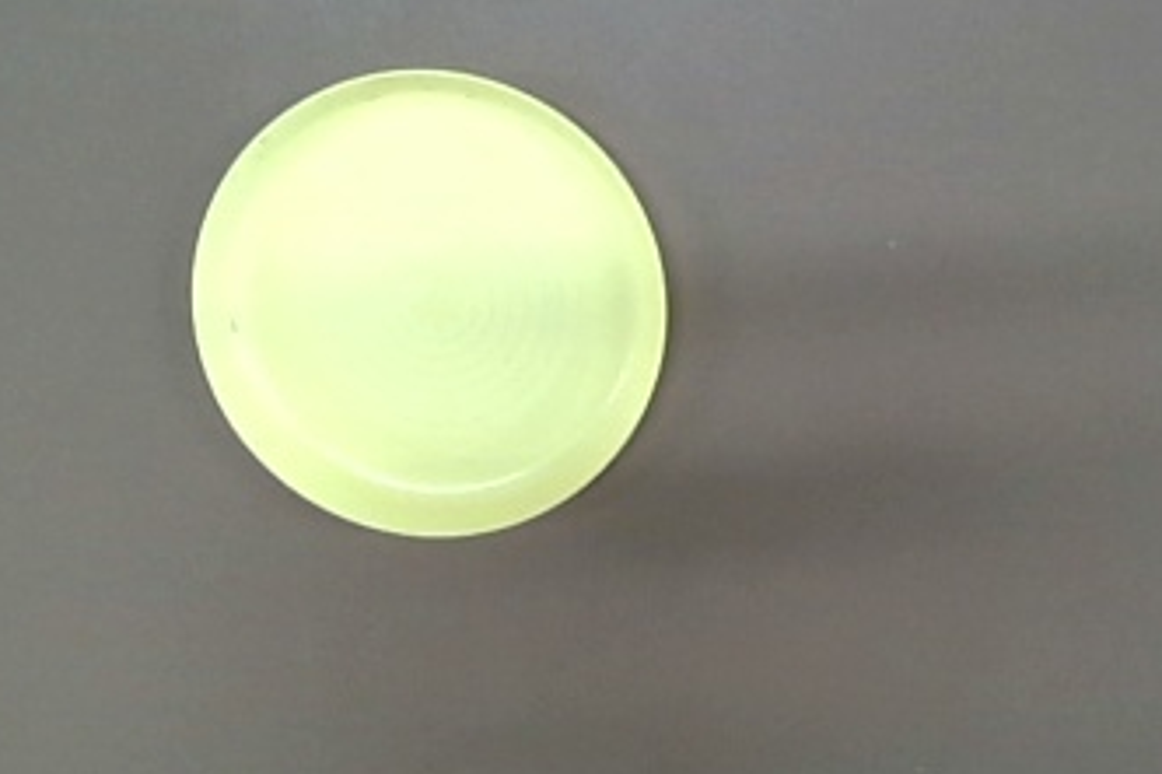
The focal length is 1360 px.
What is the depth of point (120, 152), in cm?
53.7
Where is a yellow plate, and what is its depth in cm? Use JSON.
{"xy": [435, 351], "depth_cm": 54.3}
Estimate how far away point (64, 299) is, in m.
0.549
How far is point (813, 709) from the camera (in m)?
0.573
